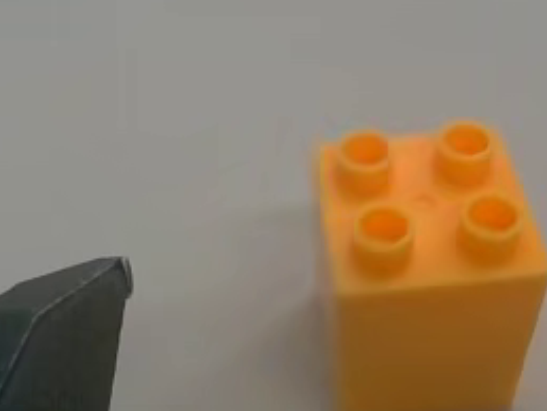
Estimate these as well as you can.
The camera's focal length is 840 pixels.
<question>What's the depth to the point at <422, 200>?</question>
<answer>That's 12.3 cm.</answer>
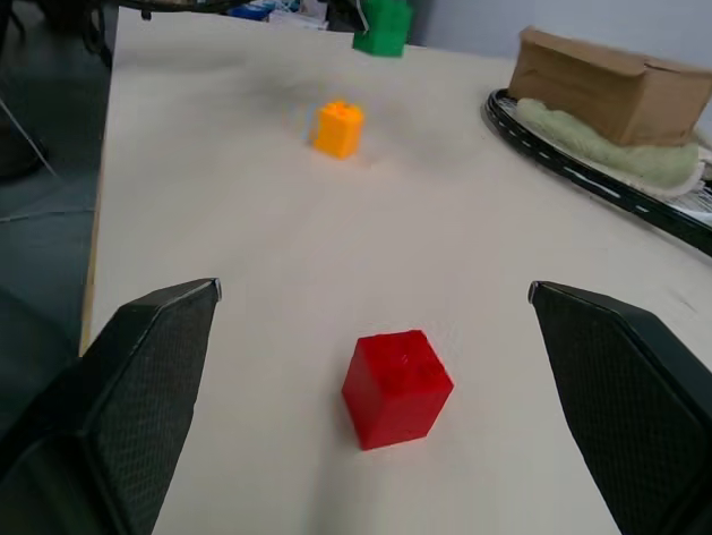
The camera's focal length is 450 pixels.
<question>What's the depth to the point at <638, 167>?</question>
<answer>That's 48.5 cm.</answer>
